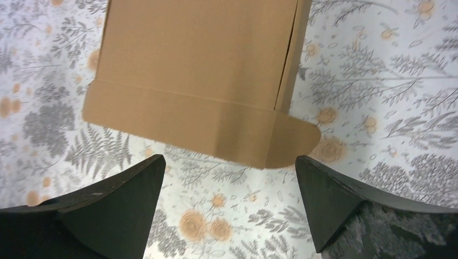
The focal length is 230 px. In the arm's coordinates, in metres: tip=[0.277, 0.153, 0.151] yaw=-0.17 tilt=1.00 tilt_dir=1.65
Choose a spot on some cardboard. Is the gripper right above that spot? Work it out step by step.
Cardboard: pixel (191, 87)
Spot straight below the gripper: (262, 157)
Offset right in the image ≈ -0.078 m
Offset up in the image ≈ 0.078 m
Image right, in the arm's axes = (cos(yaw), sin(yaw)) = (cos(-0.17), sin(-0.17)) = (0.986, -0.169)
Image up, in the arm's axes = (-sin(yaw), cos(yaw)) = (0.169, 0.986)
Move = offset right × image right + offset up × image up = -0.078 × (0.986, -0.169) + 0.078 × (0.169, 0.986) = (-0.064, 0.090) m
New position = tip + move = (0.277, 0.153) + (-0.064, 0.090) = (0.213, 0.243) m
Distance to move = √((-0.064)² + 0.090²) = 0.110 m
Lined up (within 0.02 m)? 0.110 ≥ 0.02, so no
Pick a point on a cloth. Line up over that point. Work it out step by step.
Cloth: pixel (376, 90)
Spot straight below the gripper: (262, 157)
Offset right in the image ≈ 0.112 m
Offset up in the image ≈ 0.072 m
Image right, in the arm's axes = (cos(yaw), sin(yaw)) = (cos(-0.17), sin(-0.17)) = (0.986, -0.169)
Image up, in the arm's axes = (-sin(yaw), cos(yaw)) = (0.169, 0.986)
Move = offset right × image right + offset up × image up = 0.112 × (0.986, -0.169) + 0.072 × (0.169, 0.986) = (0.123, 0.052) m
New position = tip + move = (0.277, 0.153) + (0.123, 0.052) = (0.400, 0.205) m
Distance to move = √(0.123² + 0.052²) = 0.134 m
Lined up to begin with (within 0.02 m)? 0.134 ≥ 0.02, so no
